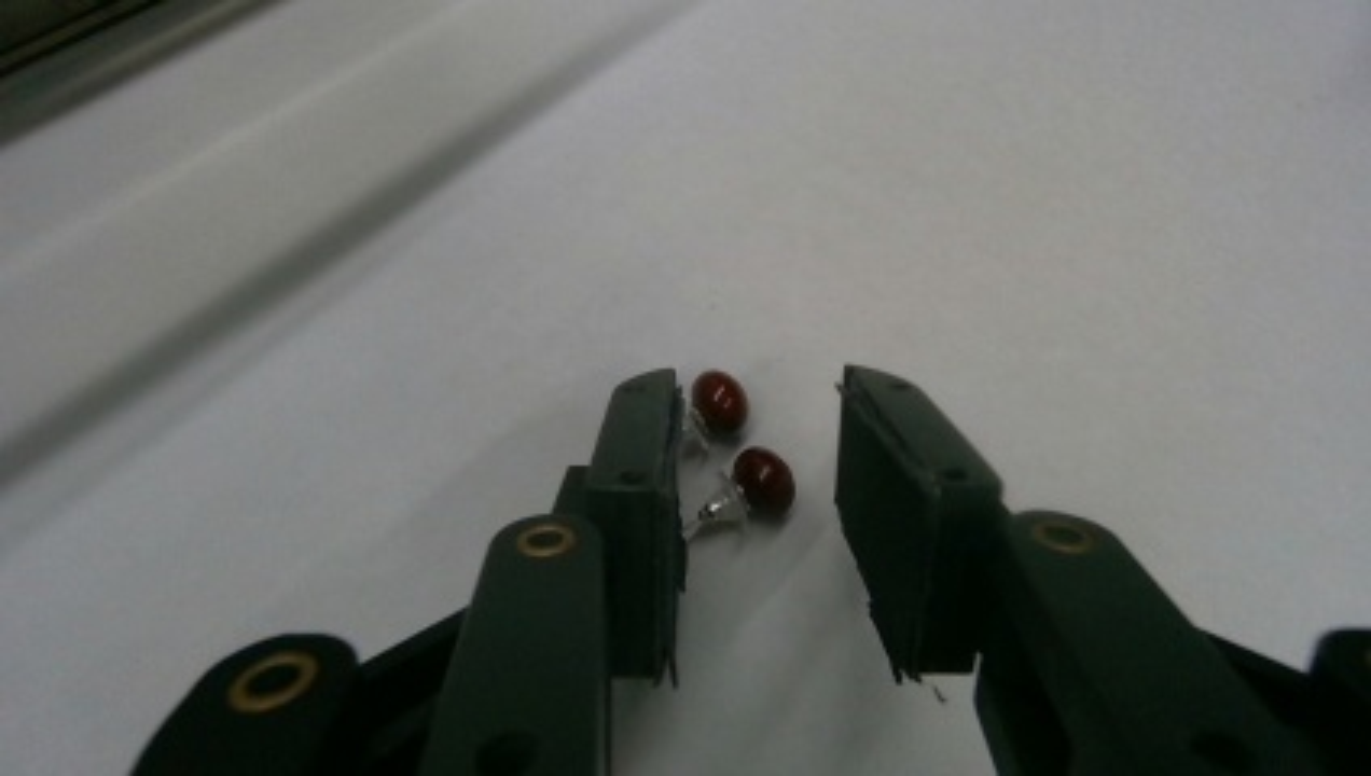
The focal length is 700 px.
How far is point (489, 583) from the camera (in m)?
0.063
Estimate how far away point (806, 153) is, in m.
0.153
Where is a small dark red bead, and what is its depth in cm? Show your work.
Pixel: (716, 392)
Endpoints: (702, 373), (738, 427)
Size in pixels = √((738 − 702)² + (427 − 373)²) = 65 px
Actual size ≈ 1.1 cm
Depth = focal length × actual size / size in pixels = 700 × 1.1 / 65 = 11.8 cm
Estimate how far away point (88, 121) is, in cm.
14.3
